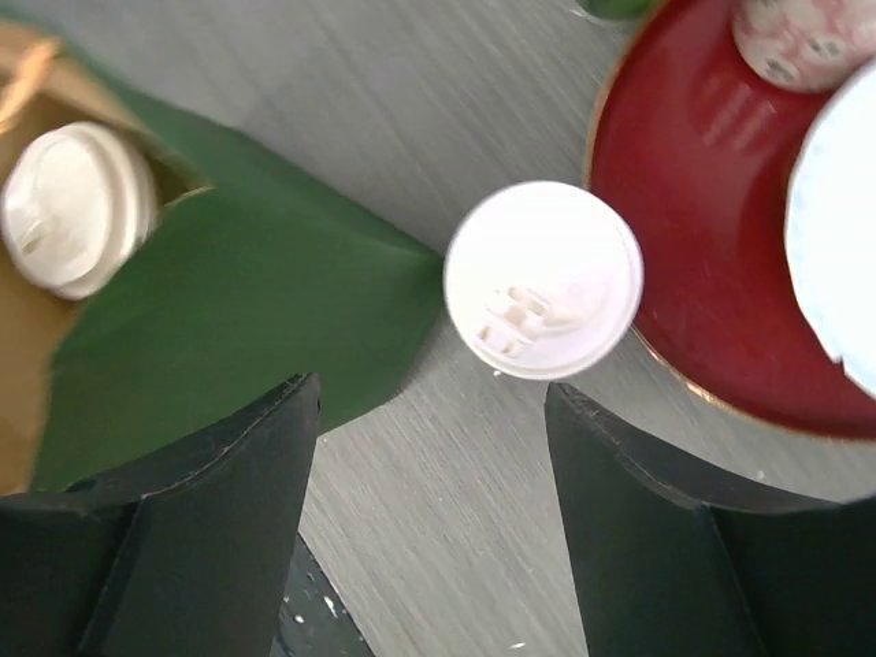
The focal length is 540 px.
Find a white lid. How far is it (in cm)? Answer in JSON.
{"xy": [542, 267], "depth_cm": 23.8}
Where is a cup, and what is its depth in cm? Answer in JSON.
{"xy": [801, 44], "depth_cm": 26.9}
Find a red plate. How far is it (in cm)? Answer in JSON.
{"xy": [694, 144], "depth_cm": 32.8}
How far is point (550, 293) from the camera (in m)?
0.237
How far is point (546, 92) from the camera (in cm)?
35.1
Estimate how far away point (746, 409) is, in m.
0.308
